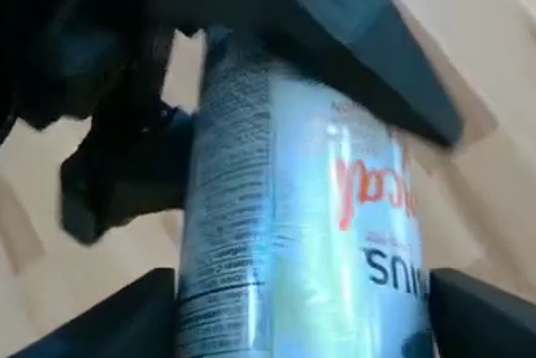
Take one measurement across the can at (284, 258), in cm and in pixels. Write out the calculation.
Actual size ≈ 4.8 cm
Endpoints: (182, 258), (420, 258)
Size in the image = 420 - 182 = 238 px
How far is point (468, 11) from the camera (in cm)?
26.2
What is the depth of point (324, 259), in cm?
9.1
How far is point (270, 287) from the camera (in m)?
0.090
